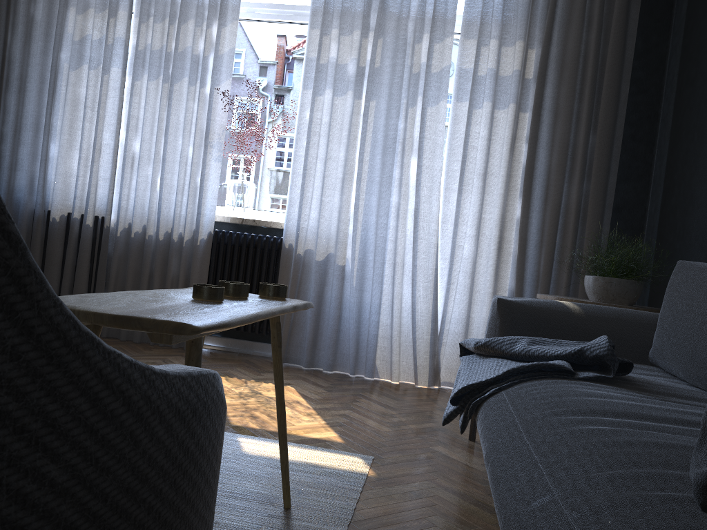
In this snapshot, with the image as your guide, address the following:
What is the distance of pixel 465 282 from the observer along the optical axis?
137 inches

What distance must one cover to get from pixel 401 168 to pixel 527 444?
250 cm

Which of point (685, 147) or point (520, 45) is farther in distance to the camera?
point (520, 45)

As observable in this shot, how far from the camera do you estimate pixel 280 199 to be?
4024 millimetres

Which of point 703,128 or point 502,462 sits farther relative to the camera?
point 703,128

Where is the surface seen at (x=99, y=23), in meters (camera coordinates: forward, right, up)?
(3.79, -1.58, 1.56)

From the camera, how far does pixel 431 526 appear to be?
159cm

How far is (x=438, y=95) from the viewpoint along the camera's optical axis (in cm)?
345

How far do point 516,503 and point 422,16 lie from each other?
10.2 feet

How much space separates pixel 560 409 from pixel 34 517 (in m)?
1.18

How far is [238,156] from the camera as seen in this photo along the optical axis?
4063mm

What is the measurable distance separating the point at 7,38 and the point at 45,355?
440 centimetres

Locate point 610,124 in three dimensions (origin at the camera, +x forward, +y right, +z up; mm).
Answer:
(3314, 1392, 814)

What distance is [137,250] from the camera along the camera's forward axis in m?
3.74

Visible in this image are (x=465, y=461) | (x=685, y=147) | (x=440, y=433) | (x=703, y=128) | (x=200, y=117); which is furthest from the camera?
(x=200, y=117)

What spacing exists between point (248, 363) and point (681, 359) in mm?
2349

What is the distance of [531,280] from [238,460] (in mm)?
2106

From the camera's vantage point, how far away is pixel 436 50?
3435 millimetres

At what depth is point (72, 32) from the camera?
3.84 meters

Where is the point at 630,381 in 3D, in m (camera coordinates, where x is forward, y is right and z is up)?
(1.66, 0.75, -0.29)

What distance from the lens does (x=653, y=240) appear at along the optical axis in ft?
11.0

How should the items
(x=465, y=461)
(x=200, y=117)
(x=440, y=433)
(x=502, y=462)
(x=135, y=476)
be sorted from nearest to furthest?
(x=135, y=476), (x=502, y=462), (x=465, y=461), (x=440, y=433), (x=200, y=117)

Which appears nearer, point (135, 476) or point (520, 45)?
point (135, 476)
